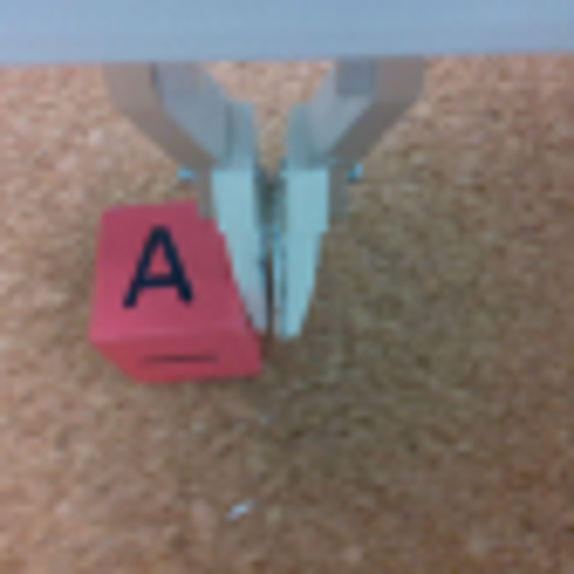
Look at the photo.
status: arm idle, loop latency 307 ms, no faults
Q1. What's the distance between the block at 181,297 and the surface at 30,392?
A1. 59 millimeters

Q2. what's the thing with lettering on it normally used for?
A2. It's normally a toy for stacking or learning letters.

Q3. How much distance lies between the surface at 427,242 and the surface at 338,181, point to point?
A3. 32 millimeters

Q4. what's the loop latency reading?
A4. 307 ms

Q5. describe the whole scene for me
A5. A red block with a black letter A on top sits on a speckled brown, cork-like surface. The gripper's two pale fingers reach down from the top, close together, with their tips by the right side of the block. The rest of the surface is mostly clear, apart from a small pale speck near the bottom.

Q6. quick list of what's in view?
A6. red block, gripper fingers, cork-like surface

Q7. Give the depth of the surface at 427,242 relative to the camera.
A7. 209 millimeters

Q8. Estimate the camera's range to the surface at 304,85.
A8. 235 millimeters

